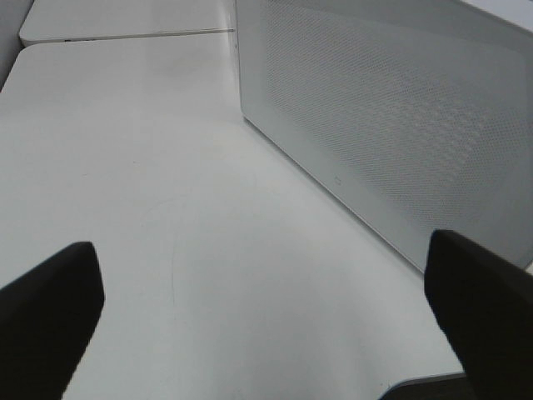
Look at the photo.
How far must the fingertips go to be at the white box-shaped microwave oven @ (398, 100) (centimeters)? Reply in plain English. Close to 23.5 cm.
